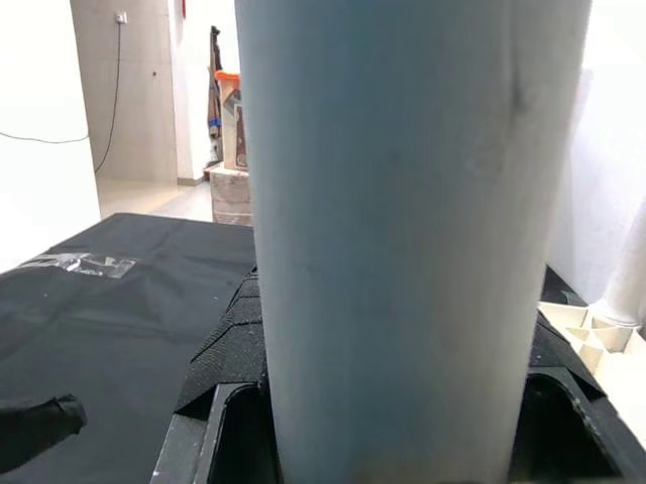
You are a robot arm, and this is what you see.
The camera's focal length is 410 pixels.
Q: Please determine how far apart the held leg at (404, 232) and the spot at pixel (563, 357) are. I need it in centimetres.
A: 4.3 cm
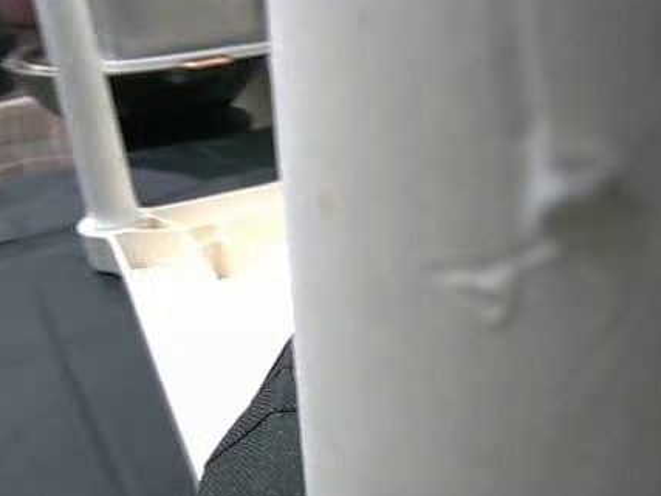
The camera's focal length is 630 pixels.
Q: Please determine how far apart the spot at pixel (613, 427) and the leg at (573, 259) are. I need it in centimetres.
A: 1.4 cm
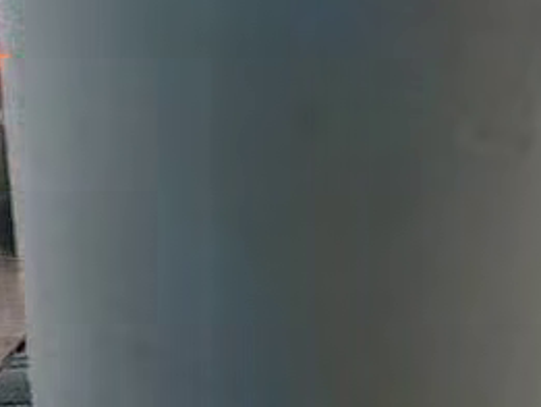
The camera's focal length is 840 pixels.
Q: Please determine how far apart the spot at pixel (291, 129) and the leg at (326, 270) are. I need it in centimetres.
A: 0.8 cm
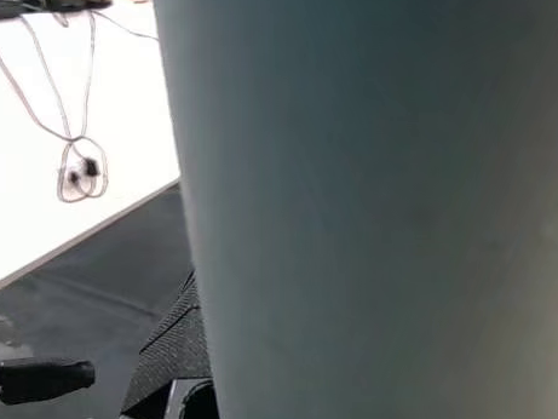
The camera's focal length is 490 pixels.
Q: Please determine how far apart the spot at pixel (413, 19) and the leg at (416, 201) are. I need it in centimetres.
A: 1.4 cm
